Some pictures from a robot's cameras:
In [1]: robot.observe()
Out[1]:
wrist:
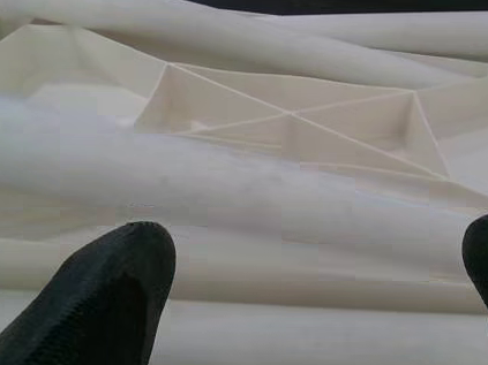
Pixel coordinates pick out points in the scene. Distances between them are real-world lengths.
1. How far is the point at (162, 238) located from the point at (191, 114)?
roughly 0.246m
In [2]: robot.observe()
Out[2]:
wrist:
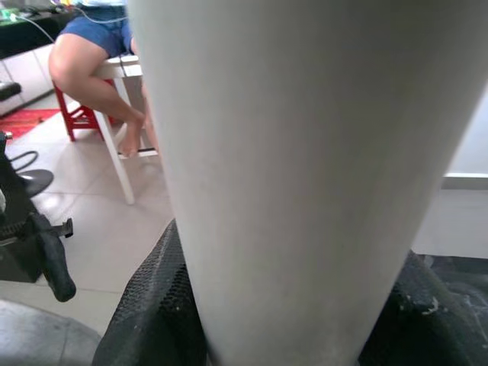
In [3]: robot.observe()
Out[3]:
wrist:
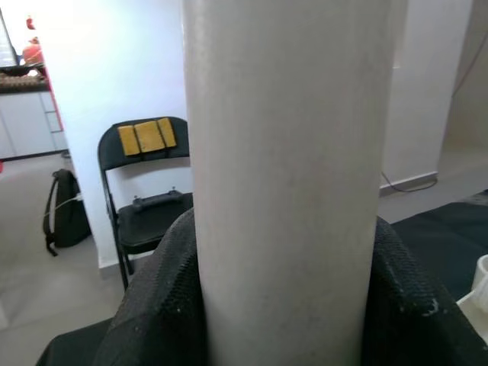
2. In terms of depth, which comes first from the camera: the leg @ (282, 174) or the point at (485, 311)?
The leg @ (282, 174), it seems.
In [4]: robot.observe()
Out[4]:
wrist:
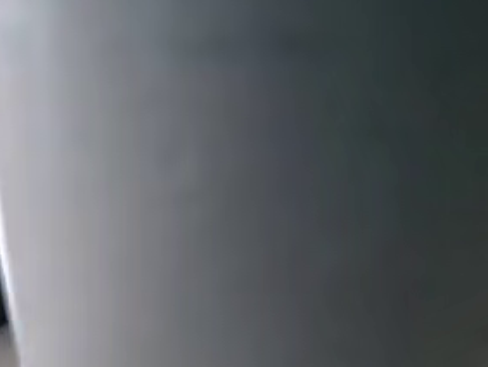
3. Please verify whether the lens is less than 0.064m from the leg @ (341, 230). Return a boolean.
true
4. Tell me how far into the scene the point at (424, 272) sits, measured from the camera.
I'd say 0.051m.
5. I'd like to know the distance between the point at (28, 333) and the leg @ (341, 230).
0.030m or so.
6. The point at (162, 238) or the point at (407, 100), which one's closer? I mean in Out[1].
Closer: the point at (162, 238)
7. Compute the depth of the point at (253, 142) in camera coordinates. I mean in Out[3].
About 0.054m.
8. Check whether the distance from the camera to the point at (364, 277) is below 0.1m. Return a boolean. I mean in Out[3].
true
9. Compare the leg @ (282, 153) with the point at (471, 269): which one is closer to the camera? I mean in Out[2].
Pretty sure it's the leg @ (282, 153).
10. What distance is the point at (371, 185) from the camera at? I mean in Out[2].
About 0.050m.
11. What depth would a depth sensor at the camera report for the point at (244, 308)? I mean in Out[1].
About 0.160m.
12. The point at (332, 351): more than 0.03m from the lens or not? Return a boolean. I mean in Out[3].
true
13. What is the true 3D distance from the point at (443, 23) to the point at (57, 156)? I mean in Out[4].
That's roughly 0.030m.
